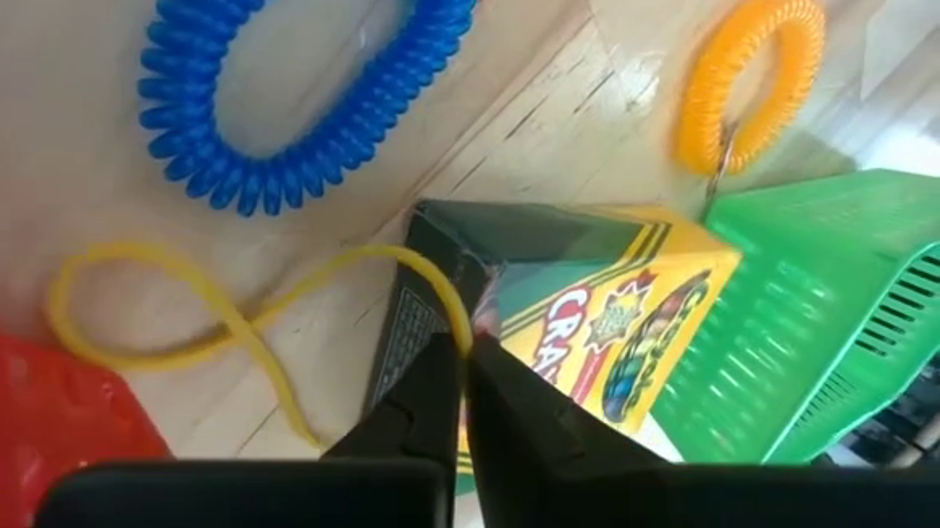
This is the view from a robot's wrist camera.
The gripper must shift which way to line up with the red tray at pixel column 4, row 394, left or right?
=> left
